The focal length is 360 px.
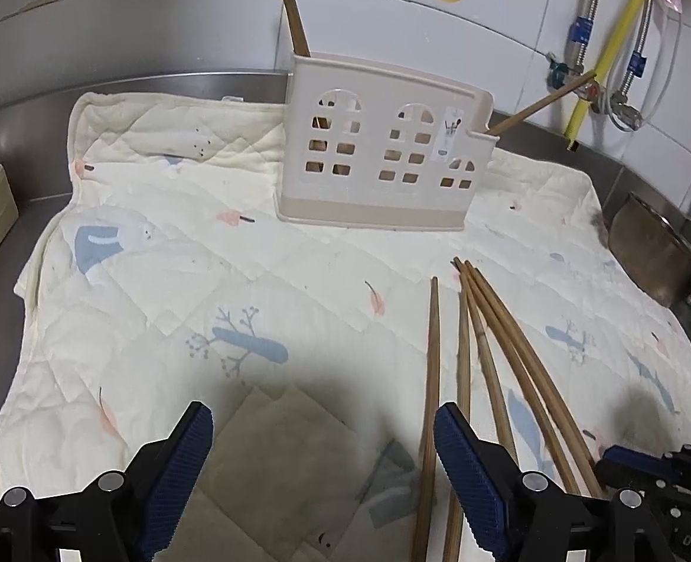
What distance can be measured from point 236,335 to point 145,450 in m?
0.132

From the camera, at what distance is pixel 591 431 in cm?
19.8

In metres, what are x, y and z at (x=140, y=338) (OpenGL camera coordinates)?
(-0.121, -0.032, -0.190)

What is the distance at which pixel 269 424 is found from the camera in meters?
0.170

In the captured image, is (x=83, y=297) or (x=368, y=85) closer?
(x=83, y=297)

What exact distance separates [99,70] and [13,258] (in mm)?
208

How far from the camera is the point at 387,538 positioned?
135 millimetres

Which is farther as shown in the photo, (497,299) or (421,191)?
(421,191)

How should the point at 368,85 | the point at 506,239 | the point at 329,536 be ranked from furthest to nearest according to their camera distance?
the point at 506,239 → the point at 368,85 → the point at 329,536

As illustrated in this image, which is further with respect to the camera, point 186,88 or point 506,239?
point 506,239

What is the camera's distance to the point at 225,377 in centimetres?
18.5

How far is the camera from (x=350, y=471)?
159 mm

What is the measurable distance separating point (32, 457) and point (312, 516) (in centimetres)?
14.4

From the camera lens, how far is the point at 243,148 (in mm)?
335

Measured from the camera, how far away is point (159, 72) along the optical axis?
0.288 m

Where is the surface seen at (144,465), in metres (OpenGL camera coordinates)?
(-0.049, -0.044, -0.070)

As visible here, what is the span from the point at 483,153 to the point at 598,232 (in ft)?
1.125

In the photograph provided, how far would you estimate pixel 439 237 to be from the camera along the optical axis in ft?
1.122

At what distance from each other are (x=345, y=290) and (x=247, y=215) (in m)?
0.114

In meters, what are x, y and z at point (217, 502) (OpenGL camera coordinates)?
(-0.056, -0.098, -0.133)

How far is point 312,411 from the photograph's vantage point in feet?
0.595

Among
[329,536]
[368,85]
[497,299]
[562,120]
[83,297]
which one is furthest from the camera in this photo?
[562,120]

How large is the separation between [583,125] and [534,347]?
1.506ft
